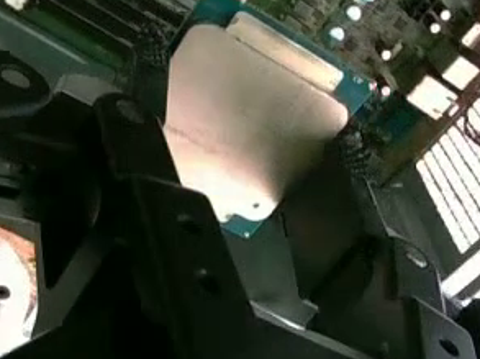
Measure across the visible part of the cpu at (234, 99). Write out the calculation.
Actual span ≈ 4.3 cm
Opposite edges: (174, 47), (312, 167)
Span in the image = sqrt((312 - 174)^2 + (167 - 47)^2) = 183 px
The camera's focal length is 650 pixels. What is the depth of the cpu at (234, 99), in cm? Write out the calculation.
Distance from the camera = focal length * actual span / span in the image = 650 * 4.3 / 183 = 15.3 cm
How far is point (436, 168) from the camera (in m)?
0.330
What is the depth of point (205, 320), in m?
0.072
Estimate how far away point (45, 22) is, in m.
0.349
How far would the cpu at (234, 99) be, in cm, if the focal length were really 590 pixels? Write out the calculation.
Distance from the camera = focal length * actual span / span in the image = 590 * 4.3 / 183 = 13.9 cm
